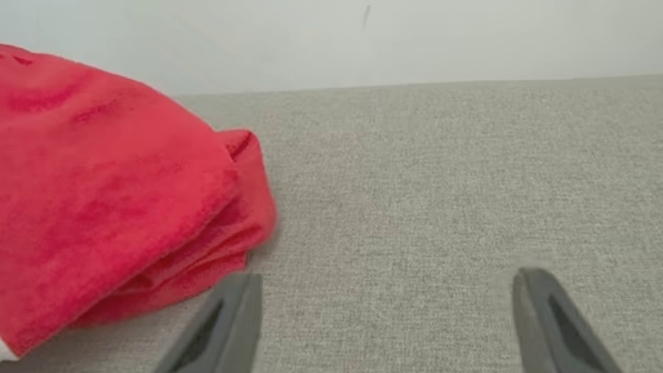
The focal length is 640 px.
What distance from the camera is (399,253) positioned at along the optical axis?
251 millimetres

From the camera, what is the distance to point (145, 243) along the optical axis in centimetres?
21.2

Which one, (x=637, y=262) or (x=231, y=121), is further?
(x=231, y=121)

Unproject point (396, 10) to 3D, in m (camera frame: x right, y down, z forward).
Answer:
(0.055, -0.147, 0.537)

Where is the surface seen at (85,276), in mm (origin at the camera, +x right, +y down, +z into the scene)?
(-76, 28, 204)

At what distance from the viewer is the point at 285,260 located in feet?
0.841

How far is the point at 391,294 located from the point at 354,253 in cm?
2.8

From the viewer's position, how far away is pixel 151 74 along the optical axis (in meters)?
0.606

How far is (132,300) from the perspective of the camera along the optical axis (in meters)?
0.236

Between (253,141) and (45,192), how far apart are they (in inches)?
3.74

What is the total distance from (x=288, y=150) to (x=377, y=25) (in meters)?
0.249

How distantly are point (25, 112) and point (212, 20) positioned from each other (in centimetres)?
35.7

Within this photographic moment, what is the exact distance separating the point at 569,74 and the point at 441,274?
36.9 centimetres

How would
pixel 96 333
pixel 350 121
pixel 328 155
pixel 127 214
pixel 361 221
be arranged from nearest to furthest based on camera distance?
1. pixel 127 214
2. pixel 96 333
3. pixel 361 221
4. pixel 328 155
5. pixel 350 121

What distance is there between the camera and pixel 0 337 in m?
0.194

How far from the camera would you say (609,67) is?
532 mm

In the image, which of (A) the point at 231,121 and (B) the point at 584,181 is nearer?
(B) the point at 584,181

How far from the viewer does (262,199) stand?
25.5 centimetres

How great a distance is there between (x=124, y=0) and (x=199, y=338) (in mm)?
535

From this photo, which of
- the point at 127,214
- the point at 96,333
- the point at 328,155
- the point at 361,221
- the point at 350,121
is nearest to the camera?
the point at 127,214

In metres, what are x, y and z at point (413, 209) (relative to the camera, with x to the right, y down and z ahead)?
(0.036, 0.010, 0.276)

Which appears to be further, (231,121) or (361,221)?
(231,121)

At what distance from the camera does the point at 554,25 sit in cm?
52.2
